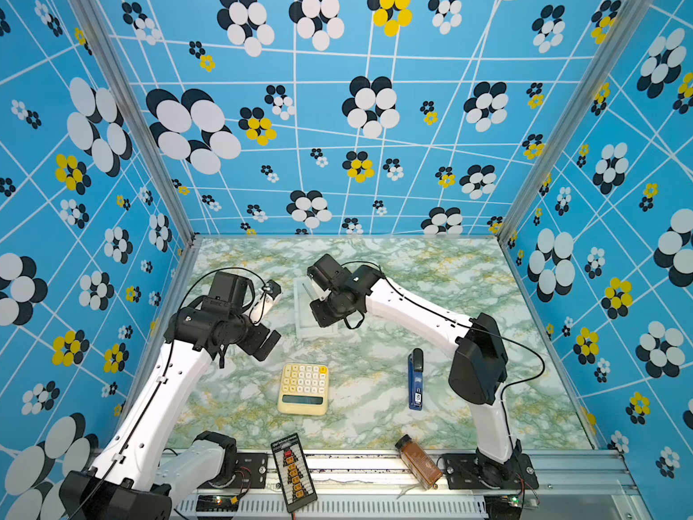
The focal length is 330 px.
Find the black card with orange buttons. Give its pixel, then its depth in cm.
(289, 458), 74.9 cm
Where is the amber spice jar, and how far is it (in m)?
(426, 472), 0.711 m
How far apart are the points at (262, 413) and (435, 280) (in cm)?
67.3
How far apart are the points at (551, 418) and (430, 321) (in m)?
0.56
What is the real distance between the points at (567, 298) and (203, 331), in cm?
97.0
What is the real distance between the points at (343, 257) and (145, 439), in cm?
85.3
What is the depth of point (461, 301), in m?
1.04
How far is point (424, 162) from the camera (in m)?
1.03
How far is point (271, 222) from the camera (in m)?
1.23
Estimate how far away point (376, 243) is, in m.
1.21
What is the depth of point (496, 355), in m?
0.54
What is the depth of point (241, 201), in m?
1.15
